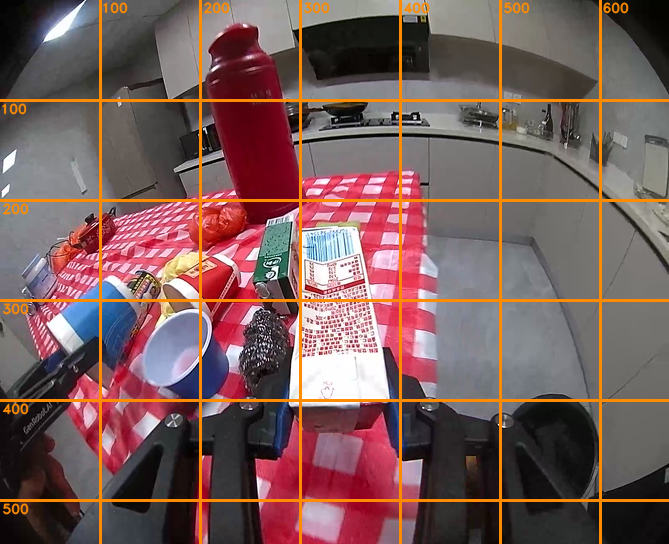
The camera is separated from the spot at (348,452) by 15.5 centimeters.
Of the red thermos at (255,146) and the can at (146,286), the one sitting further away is the red thermos.
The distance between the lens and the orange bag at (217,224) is 40.1 centimeters.
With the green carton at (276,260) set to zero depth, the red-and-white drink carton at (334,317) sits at -14.5 centimeters.
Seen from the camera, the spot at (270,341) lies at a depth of 20.0 centimeters.
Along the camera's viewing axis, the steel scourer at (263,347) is 19.6 centimeters out.
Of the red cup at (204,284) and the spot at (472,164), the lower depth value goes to the red cup at (204,284).
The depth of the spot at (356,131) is 140.2 centimeters.
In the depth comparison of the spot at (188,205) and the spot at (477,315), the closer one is the spot at (188,205).
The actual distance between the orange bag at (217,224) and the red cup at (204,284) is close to 19.1 centimeters.
